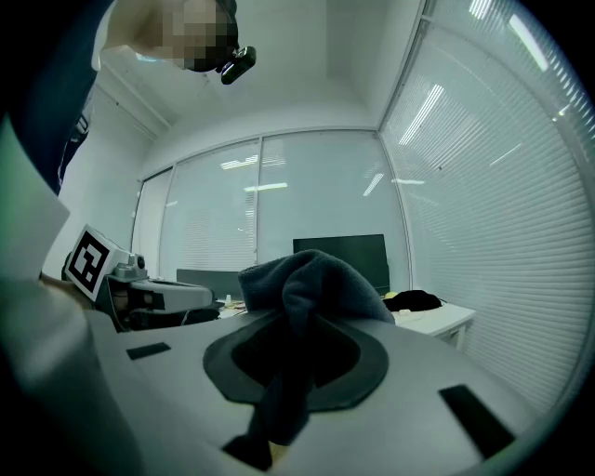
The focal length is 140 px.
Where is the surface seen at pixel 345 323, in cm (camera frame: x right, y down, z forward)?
(2.7, 5.1, 7.2)

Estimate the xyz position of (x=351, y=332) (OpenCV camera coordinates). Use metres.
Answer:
(0.028, 0.050, 0.063)

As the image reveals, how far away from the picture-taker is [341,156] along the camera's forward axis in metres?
1.207

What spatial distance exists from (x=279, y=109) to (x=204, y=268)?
1994 millimetres

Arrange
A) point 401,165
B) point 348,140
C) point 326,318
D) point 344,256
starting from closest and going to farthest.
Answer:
1. point 326,318
2. point 344,256
3. point 401,165
4. point 348,140

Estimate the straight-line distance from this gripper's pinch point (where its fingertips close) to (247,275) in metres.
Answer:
0.041

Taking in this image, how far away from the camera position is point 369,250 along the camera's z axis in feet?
2.842

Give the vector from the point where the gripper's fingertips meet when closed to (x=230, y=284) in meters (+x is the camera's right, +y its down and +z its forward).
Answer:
(-0.572, 0.347, 0.966)

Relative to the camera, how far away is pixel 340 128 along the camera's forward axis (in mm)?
1240

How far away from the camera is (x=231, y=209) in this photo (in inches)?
48.38

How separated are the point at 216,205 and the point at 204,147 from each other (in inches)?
35.86

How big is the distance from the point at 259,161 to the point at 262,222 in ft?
2.122

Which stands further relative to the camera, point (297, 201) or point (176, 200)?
point (176, 200)

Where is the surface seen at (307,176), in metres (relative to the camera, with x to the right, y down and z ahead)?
(0.072, -0.542, 1.203)

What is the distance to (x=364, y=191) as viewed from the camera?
1.128 m

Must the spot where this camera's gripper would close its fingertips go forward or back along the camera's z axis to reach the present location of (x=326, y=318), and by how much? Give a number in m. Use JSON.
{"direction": "back", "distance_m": 0.027}

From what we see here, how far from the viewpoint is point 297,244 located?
0.913 m

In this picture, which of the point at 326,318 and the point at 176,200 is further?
the point at 176,200

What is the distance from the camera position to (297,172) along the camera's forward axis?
4.001ft

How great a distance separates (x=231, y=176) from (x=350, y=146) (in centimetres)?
123.4

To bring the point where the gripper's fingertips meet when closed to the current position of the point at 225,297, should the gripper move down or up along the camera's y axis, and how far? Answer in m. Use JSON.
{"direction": "down", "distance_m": 0.464}

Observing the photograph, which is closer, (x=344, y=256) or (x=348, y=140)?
(x=344, y=256)

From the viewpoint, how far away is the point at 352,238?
89.2 centimetres

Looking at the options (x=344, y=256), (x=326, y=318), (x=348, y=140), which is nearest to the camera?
(x=326, y=318)

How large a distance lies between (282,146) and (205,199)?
0.966m

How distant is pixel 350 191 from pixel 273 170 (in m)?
0.737

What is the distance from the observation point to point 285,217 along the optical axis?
3.803ft
